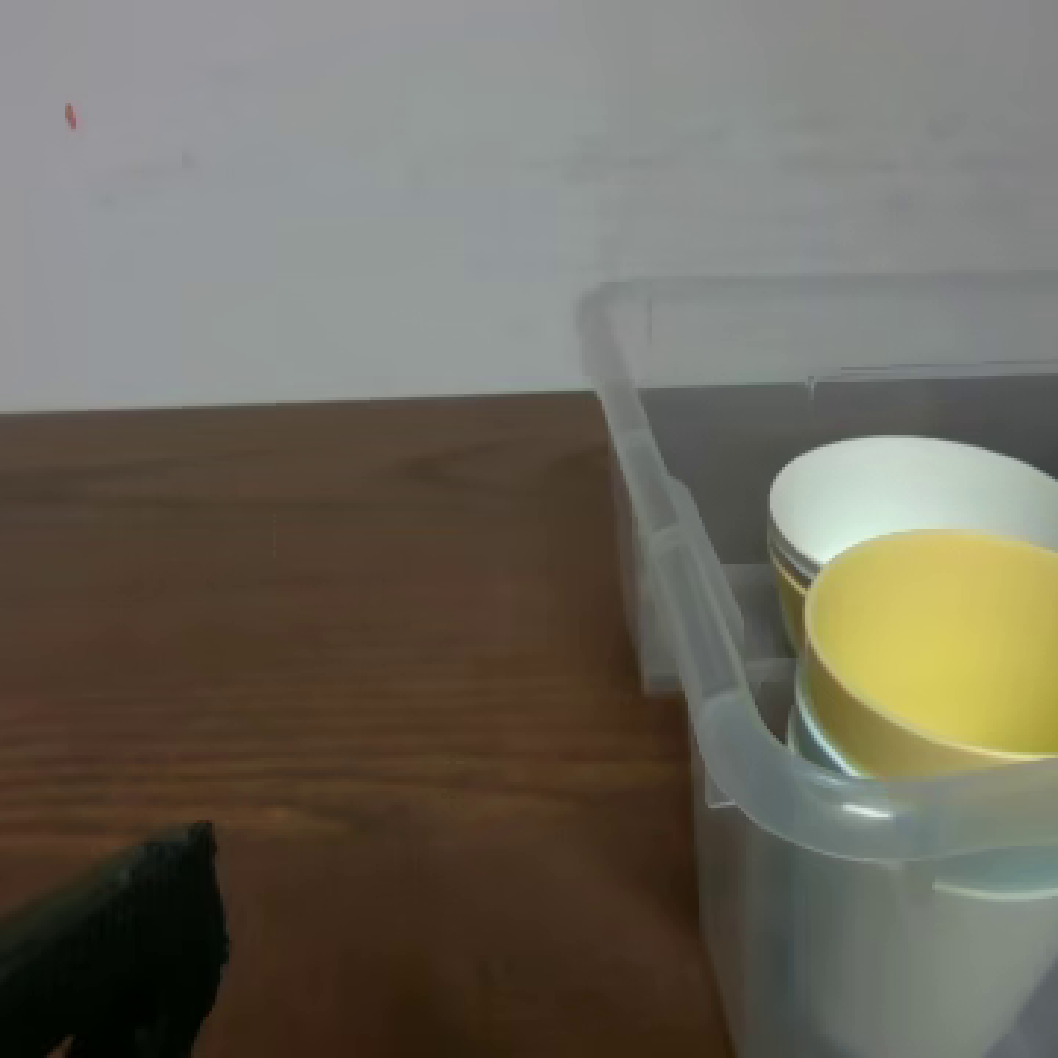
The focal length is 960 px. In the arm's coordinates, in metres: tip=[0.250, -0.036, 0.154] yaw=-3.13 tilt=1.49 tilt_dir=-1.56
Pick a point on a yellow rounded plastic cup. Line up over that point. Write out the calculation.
Yellow rounded plastic cup: pixel (994, 659)
Going straight down, the gripper lands: below the image
Error right in the image ≈ 0.083 m
Error up in the image ≈ 0.113 m
Image right, in the arm's axes = (cos(yaw), sin(yaw)) = (cos(-3.13), sin(-3.13)) = (-1.000, -0.012)
Image up, in the arm's axes = (-sin(yaw), cos(yaw)) = (0.012, -1.000)
Move = error right * image right + error up * image up = 0.083 * (-1.000, -0.012) + 0.113 * (0.012, -1.000) = (-0.082, -0.114) m
Target = tip + move = (0.250, -0.036) + (-0.082, -0.114) = (0.168, -0.150) m
Length of the move = sqrt((-0.082)^2 + (-0.114)^2) = 0.140 m
Already lined up (within 0.02 m)? 0.140 >= 0.02, so no
